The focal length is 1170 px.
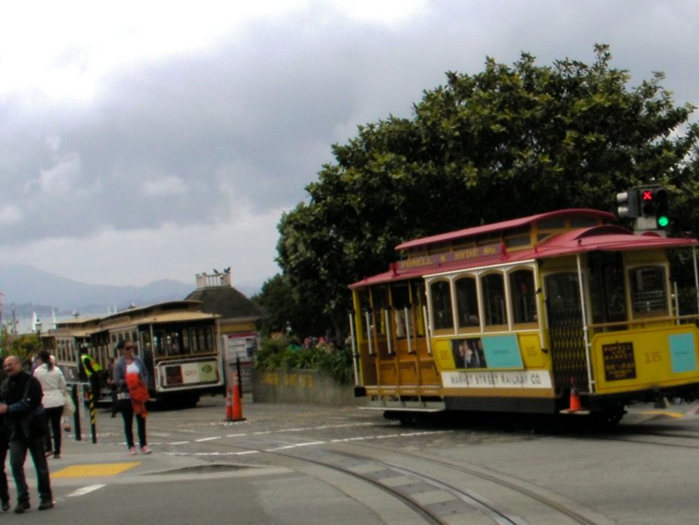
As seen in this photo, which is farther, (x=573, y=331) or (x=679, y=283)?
(x=679, y=283)

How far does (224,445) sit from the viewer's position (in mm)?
19221

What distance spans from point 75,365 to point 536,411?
27.9 metres

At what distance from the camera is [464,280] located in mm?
18610

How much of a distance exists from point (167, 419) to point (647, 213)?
15.3m

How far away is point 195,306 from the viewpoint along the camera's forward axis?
37.2 m

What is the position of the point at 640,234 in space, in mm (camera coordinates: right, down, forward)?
(4502, -428, 18087)

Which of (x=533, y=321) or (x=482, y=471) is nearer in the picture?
(x=482, y=471)

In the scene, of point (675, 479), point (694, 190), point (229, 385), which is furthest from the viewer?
point (229, 385)

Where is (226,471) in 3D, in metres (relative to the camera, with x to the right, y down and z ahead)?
(-1.59, 2.71, 15.23)

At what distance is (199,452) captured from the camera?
1840 cm

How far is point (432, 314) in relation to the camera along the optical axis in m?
19.6

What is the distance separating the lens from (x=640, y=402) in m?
16.6

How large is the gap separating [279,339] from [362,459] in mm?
23663

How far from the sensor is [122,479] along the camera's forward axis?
15.0m

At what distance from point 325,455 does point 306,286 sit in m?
13.6

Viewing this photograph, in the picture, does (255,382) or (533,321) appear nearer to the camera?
(533,321)

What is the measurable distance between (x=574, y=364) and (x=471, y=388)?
8.39 ft

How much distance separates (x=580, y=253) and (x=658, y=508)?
6.64m

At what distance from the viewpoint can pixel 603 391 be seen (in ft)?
52.4

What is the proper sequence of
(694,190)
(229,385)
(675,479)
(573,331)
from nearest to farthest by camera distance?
(675,479) → (573,331) → (694,190) → (229,385)

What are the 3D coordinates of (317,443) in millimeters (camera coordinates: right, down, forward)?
(-498, 2822, 18302)

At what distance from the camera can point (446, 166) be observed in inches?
1017
